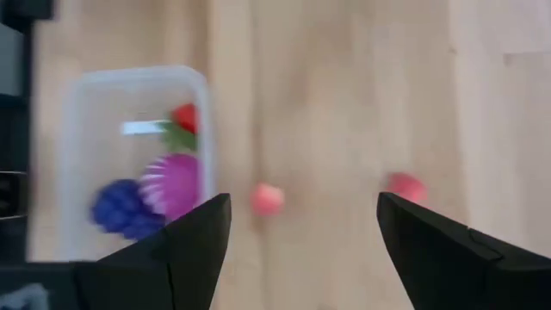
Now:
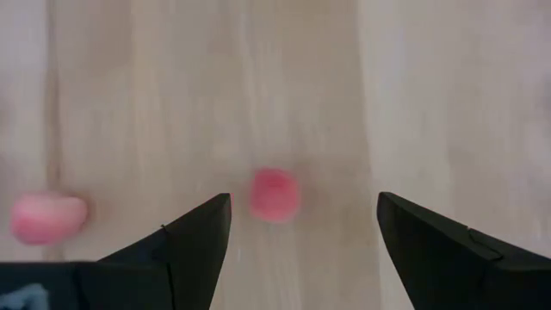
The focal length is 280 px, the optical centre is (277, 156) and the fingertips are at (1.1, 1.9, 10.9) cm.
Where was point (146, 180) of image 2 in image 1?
[320, 179]
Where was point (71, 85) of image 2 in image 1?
[270, 114]
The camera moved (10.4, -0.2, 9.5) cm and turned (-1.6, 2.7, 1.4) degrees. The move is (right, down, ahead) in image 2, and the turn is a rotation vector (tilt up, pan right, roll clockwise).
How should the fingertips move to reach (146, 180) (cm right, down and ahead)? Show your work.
In image 1: (320, 179)
Lens distortion: small
Corrected for the turn = (320, 179) rotated by (1.6, -2.7, -1.4) degrees = (307, 170)
Shift in x = 307 - 146 = 161 px
Pixels from centre = 307 - 277 = 30 px
Depth = (focal length · move right - pixels from centre · move ahead) / shift = (280 · 10.4 - 30 · 9.5) / 161 = (2912 - 285) / 161 = 2627 / 161 = 16.3 cm
Right of the camera = (x - centre x) · depth / focal length = (146 - 277) · 16.3 / 280 = -7.6 cm
Down from the camera = (y - centre y) · depth / focal length = (180 - 156) · 16.3 / 280 = 1.4 cm
From the fingertips = (right, down, depth) - fingertips = (-7.6, 1.4, 16.3) - (1.1, 1.9, 10.9) = (-8.7, -0.5, 5.4) cm
If I closed now, would that point be between the fingertips? no
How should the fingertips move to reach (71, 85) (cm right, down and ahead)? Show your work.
In image 1: (270, 114)
Lens distortion: small
Corrected for the turn = (270, 114) rotated by (1.6, -2.7, -1.4) degrees = (256, 106)
Shift in x = 256 - 71 = 185 px
Pixels from centre = 256 - 277 = -21 px
Depth = (focal length · move right - pixels from centre · move ahead) / shift = (280 · 10.4 - (-21) · 9.5) / 185 = (2912 - (-199.5)) / 185 = 3111.5 / 185 = 16.8 cm
Right of the camera = (x - centre x) · depth / focal length = (71 - 277) · 16.8 / 280 = -12.4 cm
Down from the camera = (y - centre y) · depth / focal length = (85 - 156) · 16.8 / 280 = -4.3 cm
From the fingertips = (right, down, depth) - fingertips = (-12.4, -4.3, 16.8) - (1.1, 1.9, 10.9) = (-13.5, -6.2, 5.9) cm
If I closed now, would that point be between the fingertips? no
